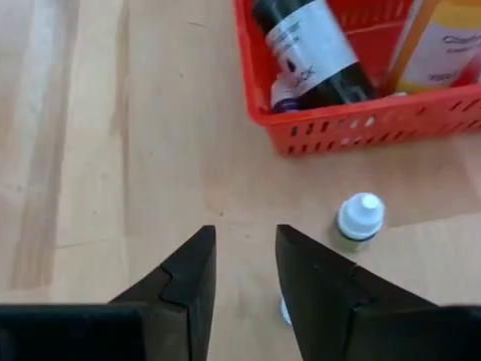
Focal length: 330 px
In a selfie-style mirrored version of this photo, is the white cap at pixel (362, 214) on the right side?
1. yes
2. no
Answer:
2. no
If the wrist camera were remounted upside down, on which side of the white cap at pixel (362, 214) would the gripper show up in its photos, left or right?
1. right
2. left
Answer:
1. right
